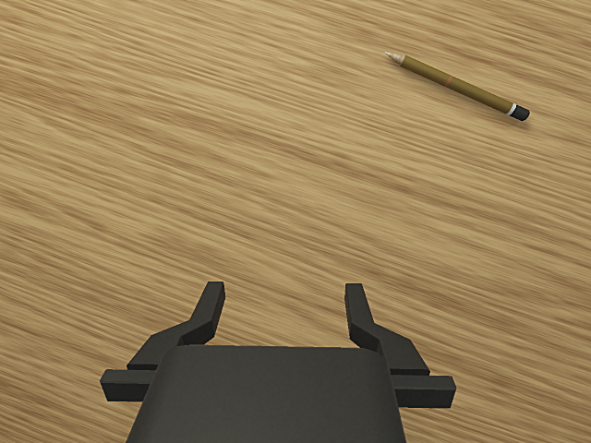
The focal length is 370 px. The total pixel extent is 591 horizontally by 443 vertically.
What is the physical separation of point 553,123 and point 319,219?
161mm

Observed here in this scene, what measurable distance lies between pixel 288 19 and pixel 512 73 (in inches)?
5.87

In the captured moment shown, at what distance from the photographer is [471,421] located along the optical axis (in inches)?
9.79

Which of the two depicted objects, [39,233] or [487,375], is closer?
[487,375]

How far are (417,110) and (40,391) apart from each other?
1.086 ft

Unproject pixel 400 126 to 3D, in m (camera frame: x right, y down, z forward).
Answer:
(0.069, -0.062, 0.246)

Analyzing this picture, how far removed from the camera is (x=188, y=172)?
0.258m

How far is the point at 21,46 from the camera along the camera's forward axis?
0.867ft

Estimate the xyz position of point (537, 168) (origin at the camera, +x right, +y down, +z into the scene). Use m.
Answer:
(0.156, -0.034, 0.241)

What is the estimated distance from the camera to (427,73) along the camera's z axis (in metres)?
0.237

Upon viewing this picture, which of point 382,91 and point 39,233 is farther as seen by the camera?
point 39,233

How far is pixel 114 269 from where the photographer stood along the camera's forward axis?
0.264 metres

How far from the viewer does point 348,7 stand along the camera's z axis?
0.246 meters

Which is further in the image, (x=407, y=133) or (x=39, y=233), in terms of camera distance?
(x=39, y=233)

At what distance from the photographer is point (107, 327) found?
0.266 m

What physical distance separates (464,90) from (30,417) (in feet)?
1.236

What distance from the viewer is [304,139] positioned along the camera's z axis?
0.251 metres

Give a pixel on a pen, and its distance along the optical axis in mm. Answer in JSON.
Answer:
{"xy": [461, 86], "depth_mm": 236}
